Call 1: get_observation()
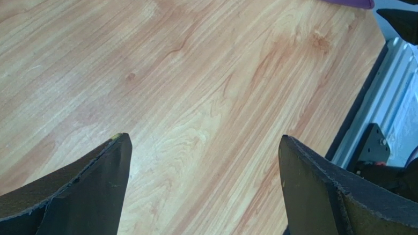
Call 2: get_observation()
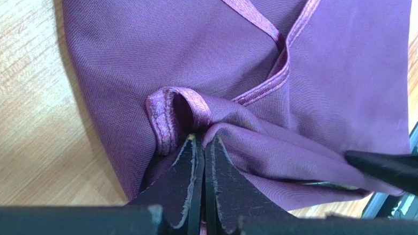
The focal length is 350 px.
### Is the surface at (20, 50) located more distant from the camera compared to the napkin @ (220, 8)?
No.

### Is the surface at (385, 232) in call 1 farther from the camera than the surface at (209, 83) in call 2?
No.

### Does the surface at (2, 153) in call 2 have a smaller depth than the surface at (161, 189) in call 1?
Yes.

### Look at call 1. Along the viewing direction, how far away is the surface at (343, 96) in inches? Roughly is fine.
20

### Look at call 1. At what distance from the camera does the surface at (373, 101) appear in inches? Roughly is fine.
22

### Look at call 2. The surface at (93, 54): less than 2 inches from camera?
No.

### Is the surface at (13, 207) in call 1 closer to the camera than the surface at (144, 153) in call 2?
Yes.

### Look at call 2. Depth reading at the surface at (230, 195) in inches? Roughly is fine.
3

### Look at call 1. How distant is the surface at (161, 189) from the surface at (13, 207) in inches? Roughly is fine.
10

